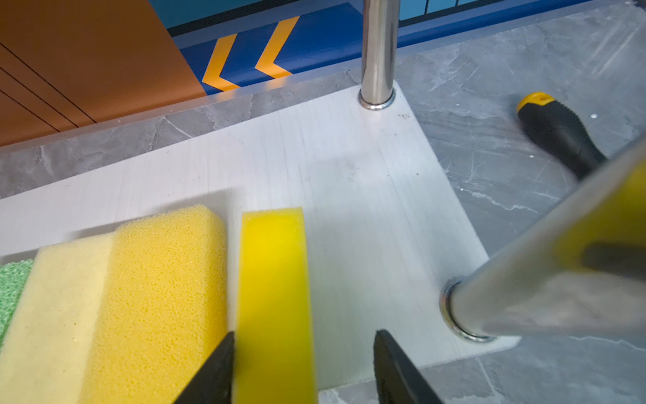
depth from camera for the spot at (426, 298)
Give it in cm. Return JSON. -> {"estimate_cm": 14.9}
Tell me whether the spot at (426, 239) is closer to the camera than the spot at (572, 93). Return JSON. -> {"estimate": true}
Which one is farther, camera-wise: the spot at (247, 43) or the spot at (34, 277)? Return JSON. -> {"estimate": "spot at (247, 43)"}
Would you say the spot at (248, 53) or the spot at (165, 261) is farther from the camera? Return JSON. -> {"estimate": "spot at (248, 53)"}
I want to know how far the spot at (426, 239) is from the spot at (247, 43). Give it in cm. Return JSON. -> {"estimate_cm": 32.3}
